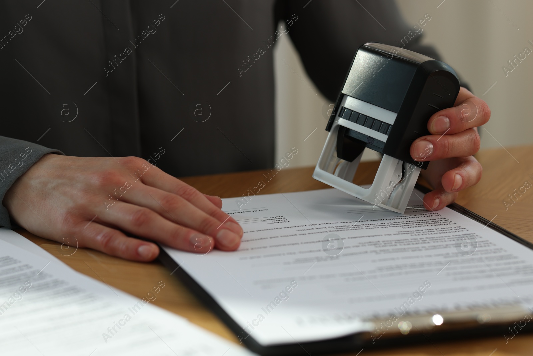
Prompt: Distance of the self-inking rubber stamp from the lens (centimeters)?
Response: Approx. 36.1cm.

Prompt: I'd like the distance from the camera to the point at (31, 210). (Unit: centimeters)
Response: Approx. 35.9cm.

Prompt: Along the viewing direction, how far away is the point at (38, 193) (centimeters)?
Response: Approx. 36.3cm.

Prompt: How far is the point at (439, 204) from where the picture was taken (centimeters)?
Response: Approx. 39.0cm.

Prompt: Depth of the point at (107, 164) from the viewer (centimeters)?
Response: Approx. 36.9cm.

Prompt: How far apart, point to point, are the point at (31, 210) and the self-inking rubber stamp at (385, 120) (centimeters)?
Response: Approx. 20.8cm.

